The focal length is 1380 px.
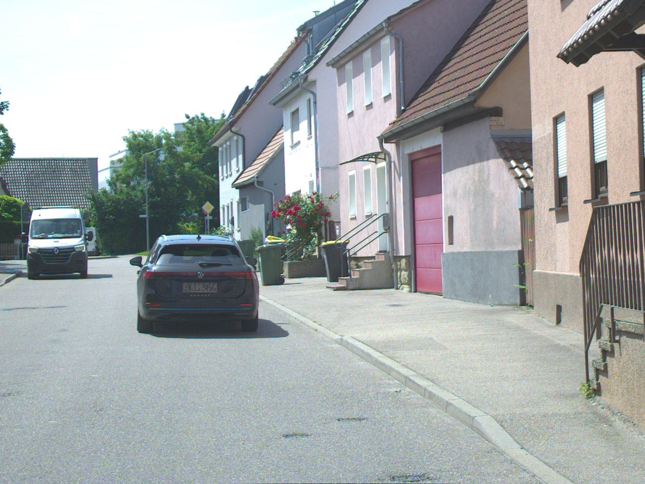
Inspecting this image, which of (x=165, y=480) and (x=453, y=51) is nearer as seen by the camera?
(x=165, y=480)

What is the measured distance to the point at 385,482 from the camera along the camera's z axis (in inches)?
317

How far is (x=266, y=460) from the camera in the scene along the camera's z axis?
8773mm

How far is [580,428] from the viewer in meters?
9.64

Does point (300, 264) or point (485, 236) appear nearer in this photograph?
point (485, 236)

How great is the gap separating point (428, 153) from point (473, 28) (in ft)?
10.5

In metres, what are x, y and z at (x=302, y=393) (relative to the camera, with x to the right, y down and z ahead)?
(-0.19, 1.37, 12.64)

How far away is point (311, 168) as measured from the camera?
4428 cm

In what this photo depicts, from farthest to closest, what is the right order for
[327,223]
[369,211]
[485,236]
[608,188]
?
[327,223]
[369,211]
[485,236]
[608,188]

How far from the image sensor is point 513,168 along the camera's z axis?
23439 millimetres

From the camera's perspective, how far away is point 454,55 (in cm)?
3050

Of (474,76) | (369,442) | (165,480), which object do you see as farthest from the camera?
(474,76)

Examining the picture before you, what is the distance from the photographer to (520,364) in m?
13.6

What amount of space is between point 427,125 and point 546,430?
18.3 meters

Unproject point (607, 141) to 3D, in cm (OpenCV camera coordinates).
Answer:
(327, -114, 1583)

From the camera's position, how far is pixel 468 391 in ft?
38.2

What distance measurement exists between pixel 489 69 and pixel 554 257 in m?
7.08

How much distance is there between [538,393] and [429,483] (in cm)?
360

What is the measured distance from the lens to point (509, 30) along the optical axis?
27.4m

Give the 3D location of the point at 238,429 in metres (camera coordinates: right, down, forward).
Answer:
(-0.61, 1.37, 10.16)

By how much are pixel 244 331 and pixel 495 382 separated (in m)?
9.05

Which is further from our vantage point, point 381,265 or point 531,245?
point 381,265

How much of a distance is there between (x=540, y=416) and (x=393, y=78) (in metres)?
22.4
